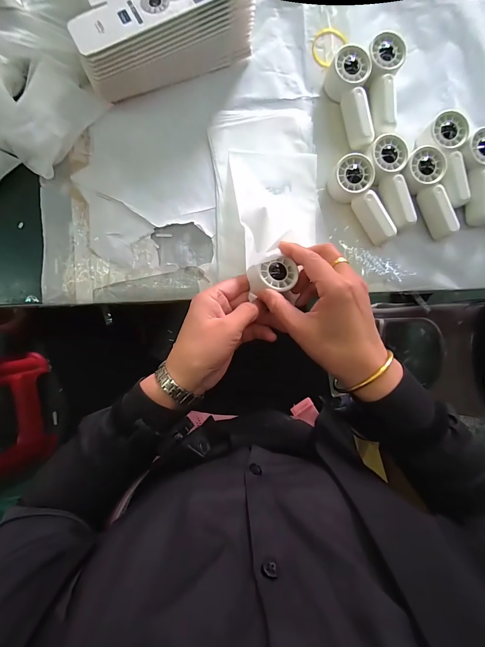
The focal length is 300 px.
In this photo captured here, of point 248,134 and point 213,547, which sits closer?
point 213,547

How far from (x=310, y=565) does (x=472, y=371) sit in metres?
0.685

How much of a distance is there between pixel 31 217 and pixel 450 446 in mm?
514

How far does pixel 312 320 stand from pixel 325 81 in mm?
329

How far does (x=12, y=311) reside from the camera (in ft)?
3.115

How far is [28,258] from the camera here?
352 mm

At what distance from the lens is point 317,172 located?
1.225ft

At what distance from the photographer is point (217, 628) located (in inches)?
5.48

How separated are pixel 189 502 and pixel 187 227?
291mm

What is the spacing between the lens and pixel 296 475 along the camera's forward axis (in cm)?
24.2

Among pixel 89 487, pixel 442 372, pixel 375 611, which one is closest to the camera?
pixel 375 611

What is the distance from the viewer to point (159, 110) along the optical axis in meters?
0.368

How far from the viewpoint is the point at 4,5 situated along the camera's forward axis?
12.80 inches

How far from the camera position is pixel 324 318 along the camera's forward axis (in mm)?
265

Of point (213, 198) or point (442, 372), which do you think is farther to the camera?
point (442, 372)

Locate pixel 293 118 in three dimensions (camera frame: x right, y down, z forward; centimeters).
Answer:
(6.4, -25.9, 37.4)

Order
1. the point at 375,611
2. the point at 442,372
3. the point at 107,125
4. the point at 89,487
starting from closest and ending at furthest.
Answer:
the point at 375,611 < the point at 89,487 < the point at 107,125 < the point at 442,372

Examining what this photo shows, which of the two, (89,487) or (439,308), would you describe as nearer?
(89,487)

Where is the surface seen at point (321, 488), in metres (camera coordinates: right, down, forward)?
(0.061, 0.126, 0.227)

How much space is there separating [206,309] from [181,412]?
106mm

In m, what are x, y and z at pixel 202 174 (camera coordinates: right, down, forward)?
(-0.050, -0.187, 0.370)

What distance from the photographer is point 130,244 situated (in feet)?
1.173

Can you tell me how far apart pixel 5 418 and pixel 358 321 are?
4.246ft
